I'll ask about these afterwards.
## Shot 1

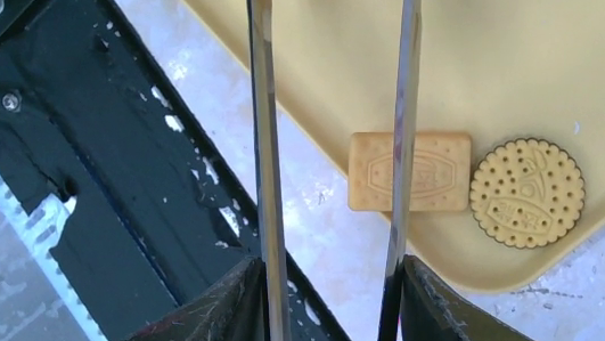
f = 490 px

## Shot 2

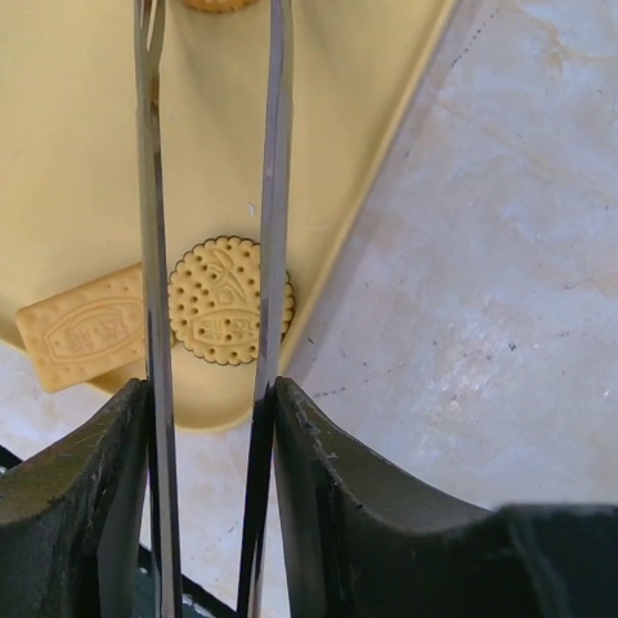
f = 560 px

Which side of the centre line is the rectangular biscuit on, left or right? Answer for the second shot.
Left
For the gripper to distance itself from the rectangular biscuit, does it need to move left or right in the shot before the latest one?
Left
